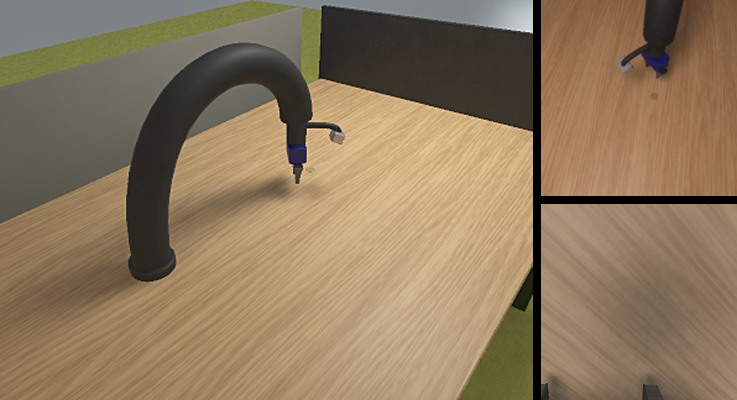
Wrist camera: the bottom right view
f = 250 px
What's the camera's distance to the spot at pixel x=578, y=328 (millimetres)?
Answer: 127
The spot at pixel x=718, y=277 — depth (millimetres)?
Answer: 127
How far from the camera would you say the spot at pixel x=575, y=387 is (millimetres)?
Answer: 141
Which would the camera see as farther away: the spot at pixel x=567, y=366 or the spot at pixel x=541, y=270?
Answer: spot at pixel x=567, y=366
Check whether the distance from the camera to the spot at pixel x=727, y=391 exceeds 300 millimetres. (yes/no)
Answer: No.
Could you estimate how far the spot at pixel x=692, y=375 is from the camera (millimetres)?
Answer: 149
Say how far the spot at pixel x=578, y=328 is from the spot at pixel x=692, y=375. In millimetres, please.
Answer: 70
